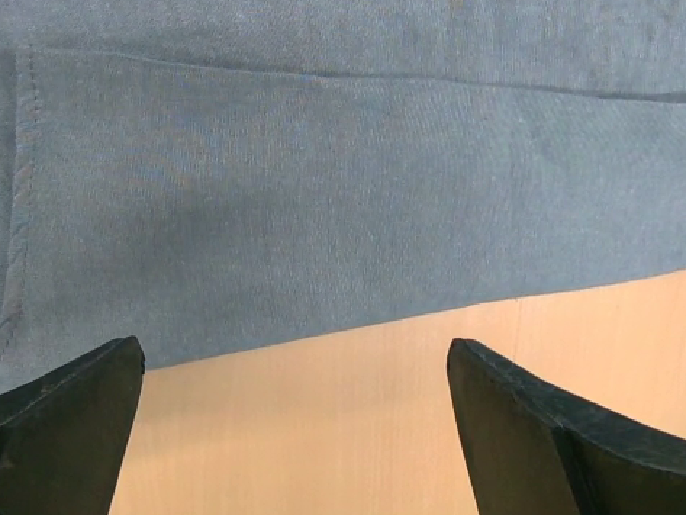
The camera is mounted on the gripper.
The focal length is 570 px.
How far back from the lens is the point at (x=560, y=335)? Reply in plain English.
I'd estimate 260 mm.
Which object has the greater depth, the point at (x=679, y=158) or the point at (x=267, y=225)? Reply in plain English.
That would be the point at (x=679, y=158).
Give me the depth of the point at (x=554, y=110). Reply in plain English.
222 mm, roughly.
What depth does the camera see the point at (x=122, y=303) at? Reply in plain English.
The point at (x=122, y=303) sits about 194 mm away.
